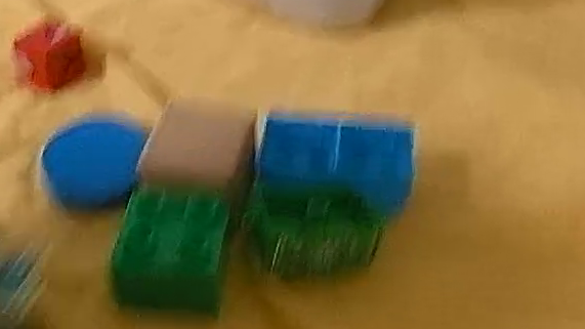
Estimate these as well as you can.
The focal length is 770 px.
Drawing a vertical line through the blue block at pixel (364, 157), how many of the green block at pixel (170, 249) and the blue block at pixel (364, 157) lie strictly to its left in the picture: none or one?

one

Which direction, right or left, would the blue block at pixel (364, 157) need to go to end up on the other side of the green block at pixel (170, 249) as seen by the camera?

left

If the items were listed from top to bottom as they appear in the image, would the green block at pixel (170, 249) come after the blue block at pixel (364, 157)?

yes

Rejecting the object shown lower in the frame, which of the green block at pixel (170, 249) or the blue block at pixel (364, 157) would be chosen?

the blue block

